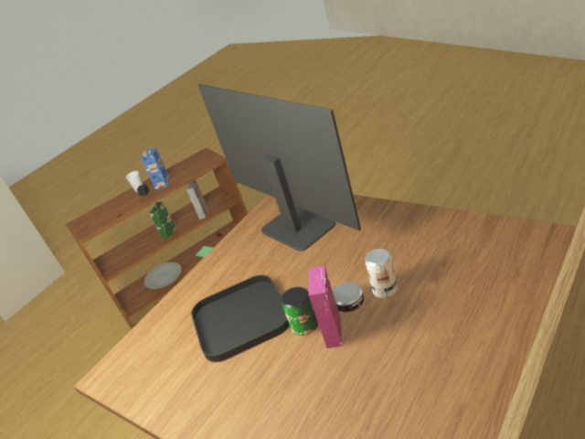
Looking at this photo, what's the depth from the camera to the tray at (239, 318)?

about 1.48 m

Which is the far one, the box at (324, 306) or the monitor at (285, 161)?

the monitor

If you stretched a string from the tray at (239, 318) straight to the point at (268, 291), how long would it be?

about 0.12 m

